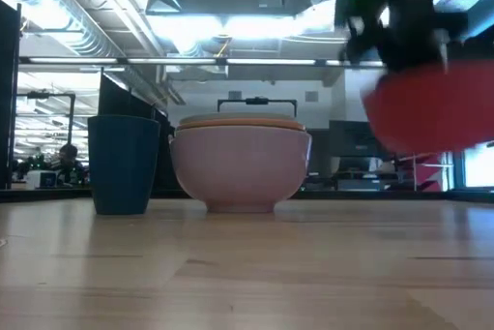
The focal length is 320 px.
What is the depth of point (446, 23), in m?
0.327
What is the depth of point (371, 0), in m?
0.430
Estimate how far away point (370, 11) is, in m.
0.439
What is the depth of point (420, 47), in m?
0.378
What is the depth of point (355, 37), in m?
0.407
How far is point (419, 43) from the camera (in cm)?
37.8
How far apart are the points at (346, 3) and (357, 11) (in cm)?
1.9
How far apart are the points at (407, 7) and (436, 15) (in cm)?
9.2
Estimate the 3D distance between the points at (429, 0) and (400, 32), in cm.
10.1
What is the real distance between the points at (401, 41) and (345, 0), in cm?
12.2
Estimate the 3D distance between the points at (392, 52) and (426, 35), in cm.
6.8
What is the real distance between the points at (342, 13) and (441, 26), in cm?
15.3
